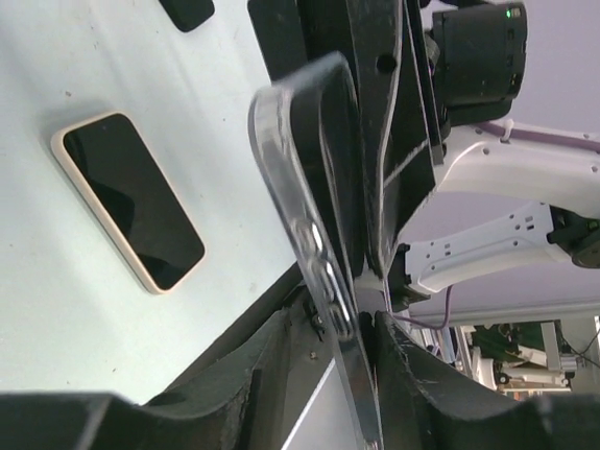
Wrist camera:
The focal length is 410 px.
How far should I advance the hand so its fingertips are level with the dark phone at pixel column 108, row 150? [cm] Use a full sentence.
Projected onto the approach axis, the distance from the fingertips to the dark phone at pixel column 108, row 150 comes to 19.0 cm.
